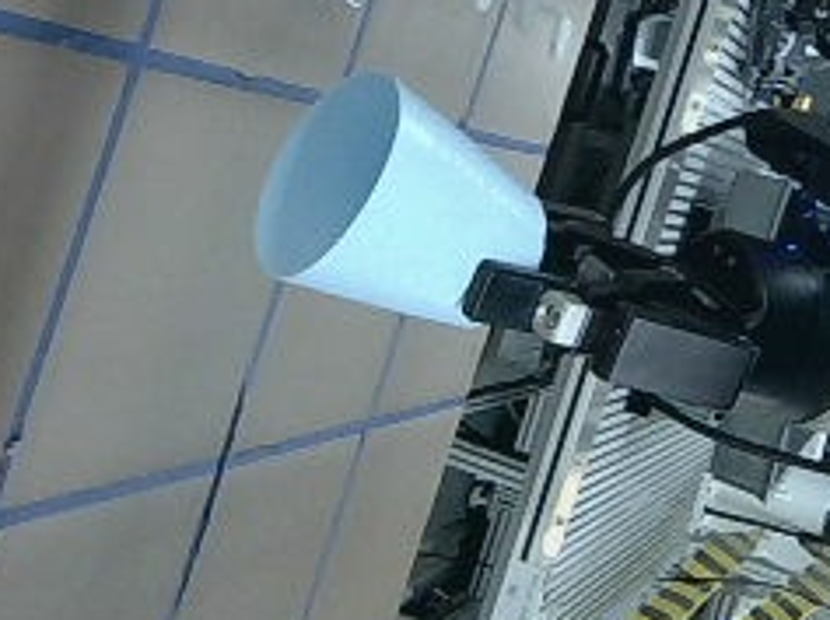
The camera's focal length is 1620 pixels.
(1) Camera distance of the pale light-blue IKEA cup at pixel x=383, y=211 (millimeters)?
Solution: It's roughly 547 mm from the lens.
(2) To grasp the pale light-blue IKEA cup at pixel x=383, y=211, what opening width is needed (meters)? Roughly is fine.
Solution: About 0.08 m, judging by the image.
